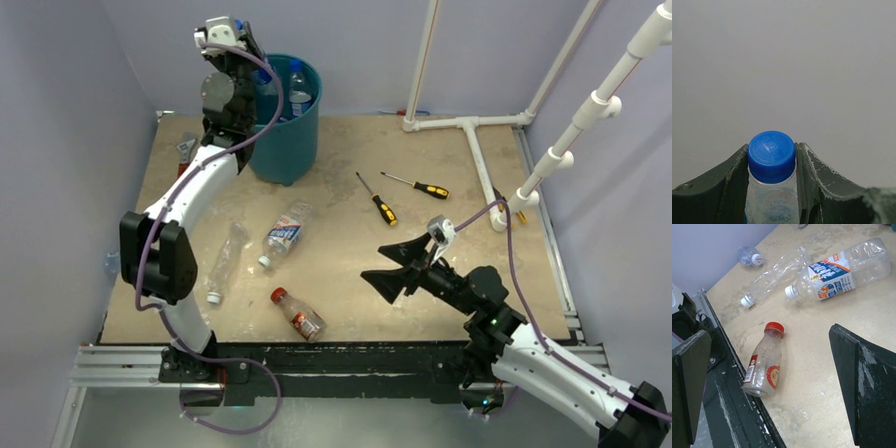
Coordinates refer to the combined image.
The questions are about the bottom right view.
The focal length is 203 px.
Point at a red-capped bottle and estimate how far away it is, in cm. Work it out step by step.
Position in the image: (765, 364)
Edges: (751, 355), (781, 363)
Size in the image = sqrt((781 - 751)^2 + (363 - 355)^2) = 31 px
True size: about 6.1 cm
Depth = focal length * true size / size in the image = 203 * 6.1 / 31 = 39.9 cm
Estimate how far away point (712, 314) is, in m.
0.636
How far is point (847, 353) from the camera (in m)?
0.107
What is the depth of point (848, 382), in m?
0.107
